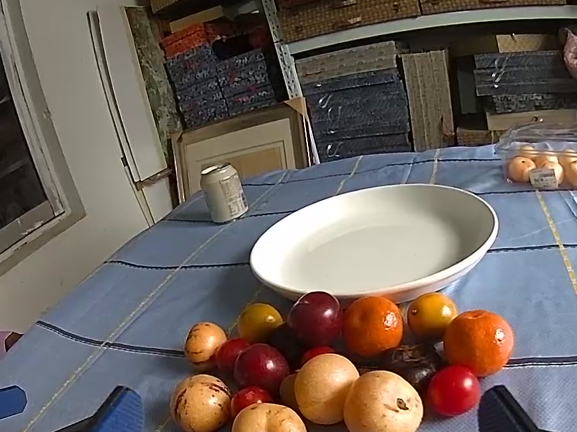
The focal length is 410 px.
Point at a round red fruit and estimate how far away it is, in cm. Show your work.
Pixel: (316, 317)
Edges: (298, 299), (336, 337)
Span in pixels = √((336 − 298)² + (337 − 299)²) = 54 px
Real span ≈ 3.7 cm
Distance = focal length × real span / span in pixels = 410 × 3.7 / 54 = 28.1 cm
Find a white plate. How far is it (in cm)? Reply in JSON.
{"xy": [398, 243], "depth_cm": 43.6}
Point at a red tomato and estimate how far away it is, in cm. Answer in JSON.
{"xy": [453, 391], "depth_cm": 22.4}
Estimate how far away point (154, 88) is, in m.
1.636
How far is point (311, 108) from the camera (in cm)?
152.0
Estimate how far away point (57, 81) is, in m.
1.225
